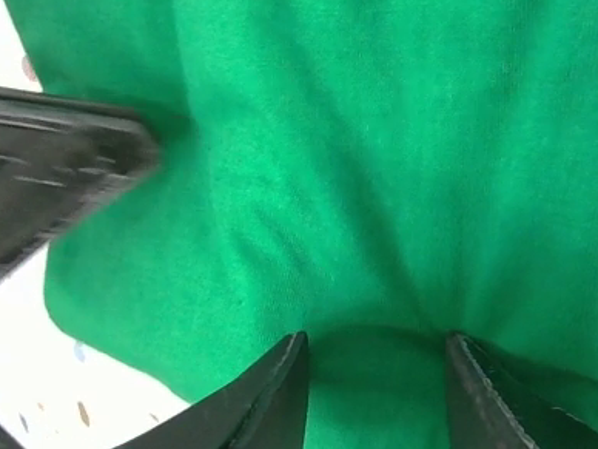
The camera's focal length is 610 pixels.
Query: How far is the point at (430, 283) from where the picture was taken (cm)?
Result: 15.3 cm
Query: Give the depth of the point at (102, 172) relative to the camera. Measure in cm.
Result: 16.6 cm
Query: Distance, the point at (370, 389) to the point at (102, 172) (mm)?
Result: 90 mm
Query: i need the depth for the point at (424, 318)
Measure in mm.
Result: 159 mm
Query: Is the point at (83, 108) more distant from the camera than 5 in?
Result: Yes
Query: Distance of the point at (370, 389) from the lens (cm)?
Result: 16.0 cm
